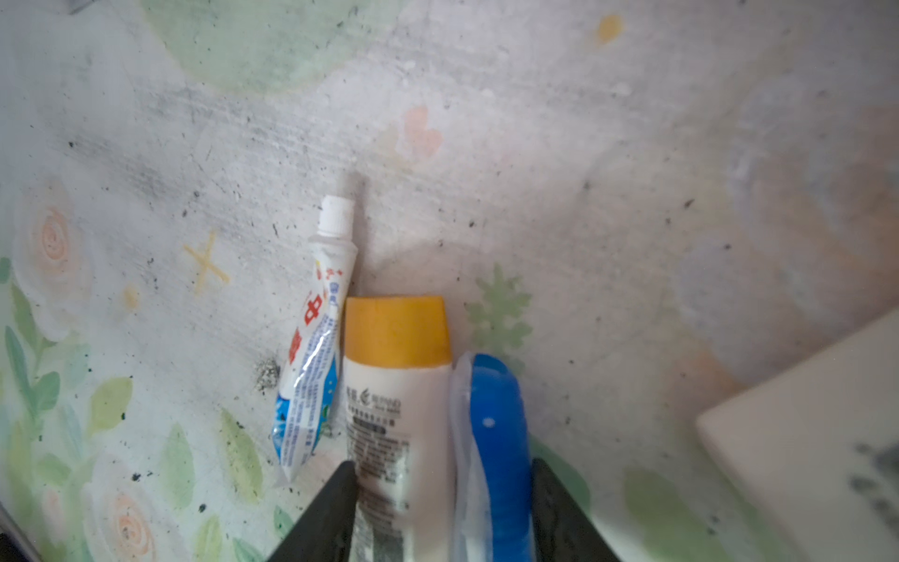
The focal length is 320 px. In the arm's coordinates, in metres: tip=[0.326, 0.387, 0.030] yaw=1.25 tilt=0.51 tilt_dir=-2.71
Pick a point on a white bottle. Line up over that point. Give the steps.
White bottle: pixel (394, 389)
Spot straight below the gripper: (442, 473)
Gap right in the picture ≈ -0.011 m
Gap up in the picture ≈ 0.027 m
Picture right, in the arm's axes = (cos(yaw), sin(yaw)) = (cos(1.25), sin(1.25)) = (0.315, 0.949)
Picture up, in the arm's axes = (-sin(yaw), cos(yaw)) = (-0.949, 0.315)
Move = gap right × picture right + gap up × picture up = -0.011 × (0.315, 0.949) + 0.027 × (-0.949, 0.315) = (-0.029, -0.002) m
Target = tip + move = (0.326, 0.387) + (-0.029, -0.002) = (0.297, 0.385) m
Distance to move = √((-0.029)² + (-0.002)²) = 0.029 m
Lined up before moving (within 0.02 m)? 0.029 ≥ 0.02, so no
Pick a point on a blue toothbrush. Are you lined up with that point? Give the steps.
Blue toothbrush: pixel (497, 413)
Spot straight below the gripper: (442, 473)
Gap right in the picture ≈ 0.016 m
Gap up in the picture ≈ 0.021 m
Picture right, in the arm's axes = (cos(yaw), sin(yaw)) = (cos(1.25), sin(1.25)) = (0.315, 0.949)
Picture up, in the arm's axes = (-sin(yaw), cos(yaw)) = (-0.949, 0.315)
Move = gap right × picture right + gap up × picture up = 0.016 × (0.315, 0.949) + 0.021 × (-0.949, 0.315) = (-0.015, 0.022) m
Target = tip + move = (0.326, 0.387) + (-0.015, 0.022) = (0.311, 0.409) m
Distance to move = √((-0.015)² + 0.022²) = 0.027 m
Lined up (within 0.02 m)? 0.027 ≥ 0.02, so no
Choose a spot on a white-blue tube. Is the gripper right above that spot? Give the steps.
White-blue tube: pixel (316, 350)
Spot straight below the gripper: (442, 473)
Gap right in the picture ≈ -0.051 m
Gap up in the picture ≈ 0.029 m
Picture right, in the arm's axes = (cos(yaw), sin(yaw)) = (cos(1.25), sin(1.25)) = (0.315, 0.949)
Picture up, in the arm's axes = (-sin(yaw), cos(yaw)) = (-0.949, 0.315)
Move = gap right × picture right + gap up × picture up = -0.051 × (0.315, 0.949) + 0.029 × (-0.949, 0.315) = (-0.044, -0.039) m
Target = tip + move = (0.326, 0.387) + (-0.044, -0.039) = (0.282, 0.348) m
Distance to move = √((-0.044)² + (-0.039)²) = 0.059 m
Lined up (within 0.02 m)? 0.059 ≥ 0.02, so no
